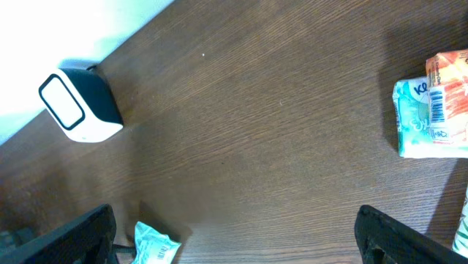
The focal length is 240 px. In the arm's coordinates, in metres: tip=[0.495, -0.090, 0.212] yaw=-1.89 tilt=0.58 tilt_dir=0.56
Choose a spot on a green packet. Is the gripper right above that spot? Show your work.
Green packet: pixel (417, 146)
Spot straight below the gripper: (314, 149)
Offset right in the picture ≈ 0.096 m
Offset up in the picture ≈ 0.014 m
Picture right, in the arm's axes = (cos(yaw), sin(yaw)) = (cos(-1.89), sin(-1.89)) = (-0.314, -0.949)
Picture up, in the arm's axes = (-sin(yaw), cos(yaw)) = (0.949, -0.314)
Move = offset right * picture right + offset up * picture up = 0.096 * (-0.314, -0.949) + 0.014 * (0.949, -0.314) = (-0.017, -0.096) m
New position = tip + move = (0.495, -0.090) + (-0.017, -0.096) = (0.478, -0.186) m
Distance to move = sqrt((-0.017)^2 + (-0.096)^2) = 0.097 m
Lined up (within 0.02 m)? 0.097 >= 0.02, so no
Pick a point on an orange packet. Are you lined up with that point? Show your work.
Orange packet: pixel (447, 65)
Spot straight below the gripper: (314, 149)
Offset right in the picture ≈ 0.106 m
Offset up in the picture ≈ 0.081 m
Picture right, in the arm's axes = (cos(yaw), sin(yaw)) = (cos(-1.89), sin(-1.89)) = (-0.314, -0.949)
Picture up, in the arm's axes = (-sin(yaw), cos(yaw)) = (0.949, -0.314)
Move = offset right * picture right + offset up * picture up = 0.106 * (-0.314, -0.949) + 0.081 * (0.949, -0.314) = (0.044, -0.126) m
New position = tip + move = (0.495, -0.090) + (0.044, -0.126) = (0.539, -0.216) m
Distance to move = sqrt(0.044^2 + (-0.126)^2) = 0.133 m
Lined up (within 0.02 m)? 0.133 >= 0.02, so no
